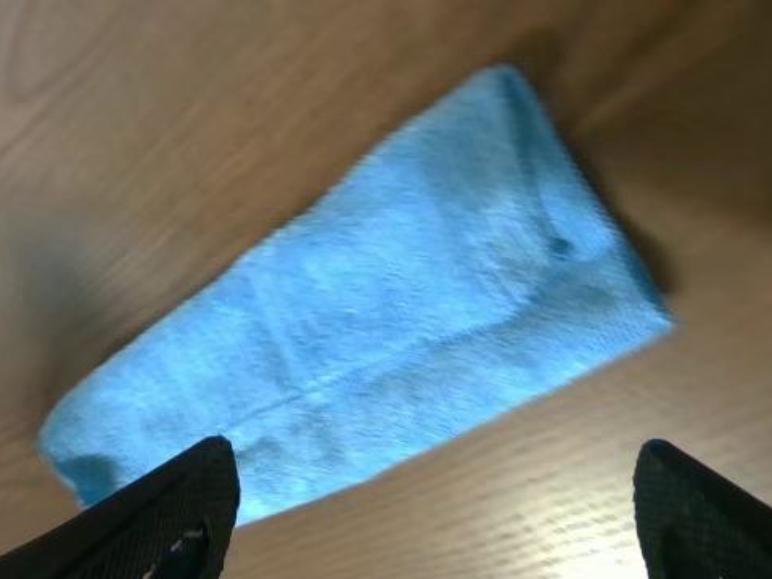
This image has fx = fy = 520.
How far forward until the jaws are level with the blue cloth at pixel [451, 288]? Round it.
About 9 centimetres
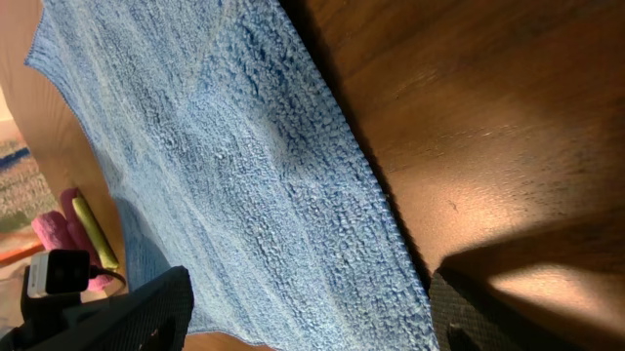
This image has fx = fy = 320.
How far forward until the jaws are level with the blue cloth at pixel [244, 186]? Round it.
About 5 centimetres
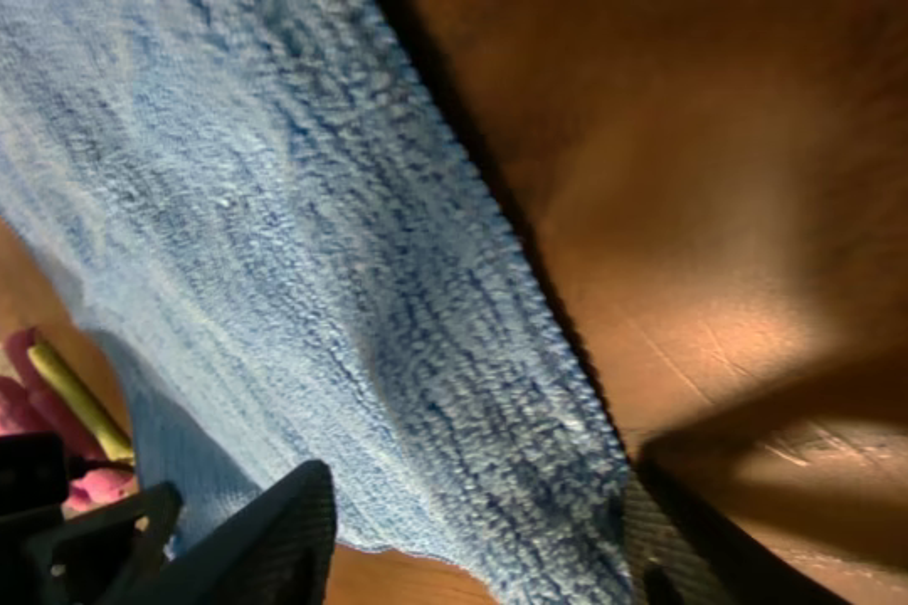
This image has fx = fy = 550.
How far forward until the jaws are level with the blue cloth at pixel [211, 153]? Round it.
About 4 centimetres
